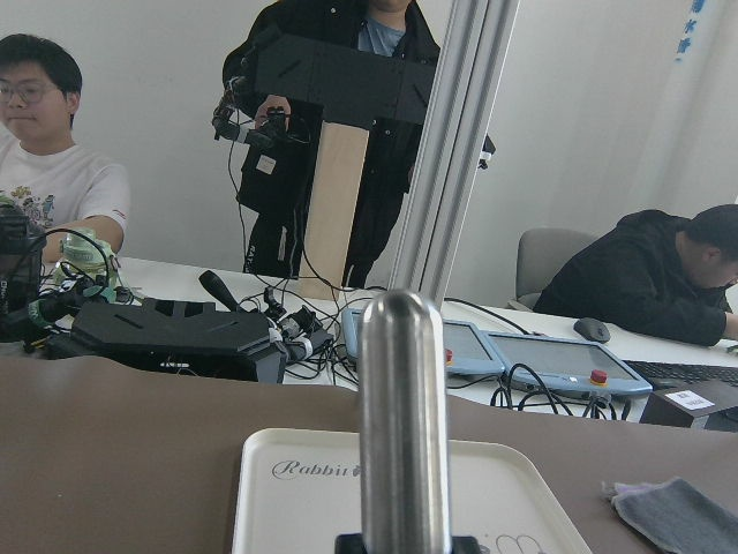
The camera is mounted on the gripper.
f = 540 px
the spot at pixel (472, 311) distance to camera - 53.2 in.
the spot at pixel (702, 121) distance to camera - 86.6 in.
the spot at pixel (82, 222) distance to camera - 49.5 in.
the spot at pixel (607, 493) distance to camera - 22.5 in.
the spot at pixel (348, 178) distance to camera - 46.1 in.
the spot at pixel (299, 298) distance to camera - 47.7 in.
